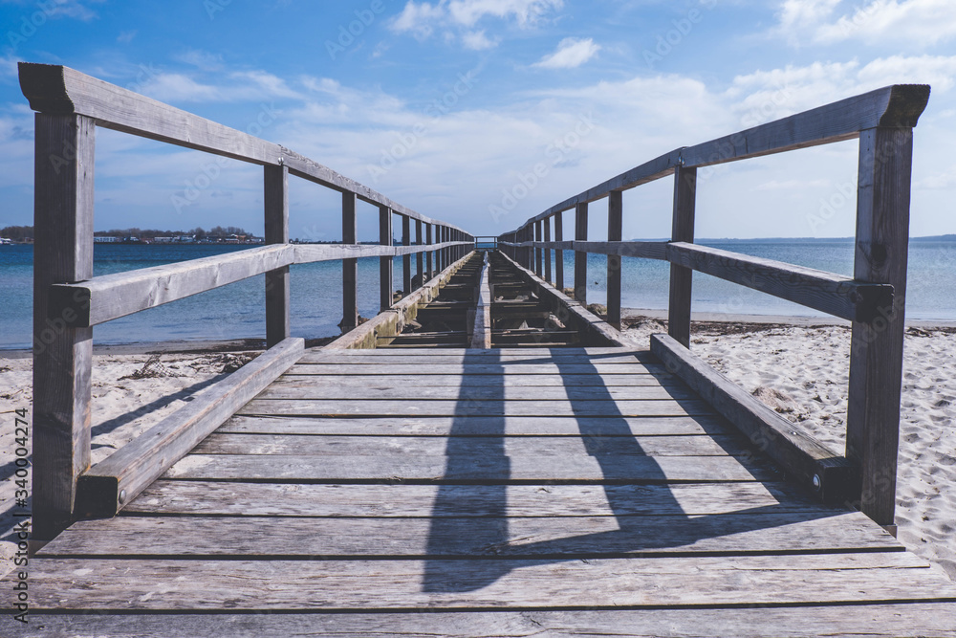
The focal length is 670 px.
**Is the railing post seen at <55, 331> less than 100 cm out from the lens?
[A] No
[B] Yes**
[A]

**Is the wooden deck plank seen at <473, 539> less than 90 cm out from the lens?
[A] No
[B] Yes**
[A]

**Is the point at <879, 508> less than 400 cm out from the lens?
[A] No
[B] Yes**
[B]

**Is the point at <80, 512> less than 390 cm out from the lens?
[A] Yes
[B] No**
[A]

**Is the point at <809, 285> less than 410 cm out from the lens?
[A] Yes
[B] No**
[A]

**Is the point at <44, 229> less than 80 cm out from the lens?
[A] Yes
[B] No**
[B]

